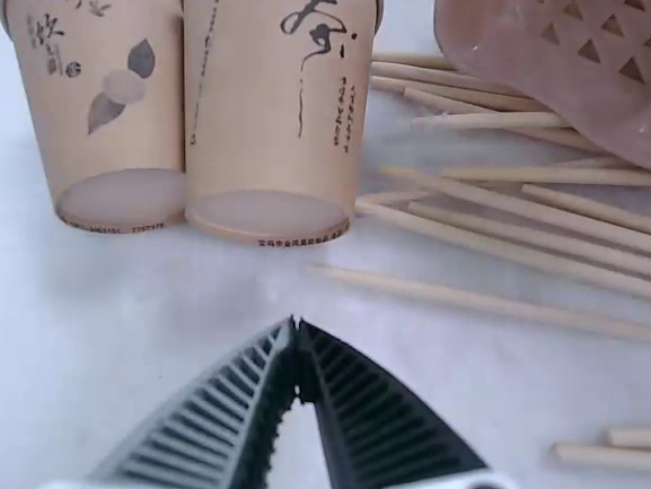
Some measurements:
camera range gap the point at [198, 307] over the point at [191, 142]	3.9 centimetres
sensor-to-point at [468, 299] distance	17.4 centimetres
additional distance the point at [130, 253] beyond the point at [414, 446]	12.3 centimetres
depth reading for the point at [317, 122]	15.0 centimetres
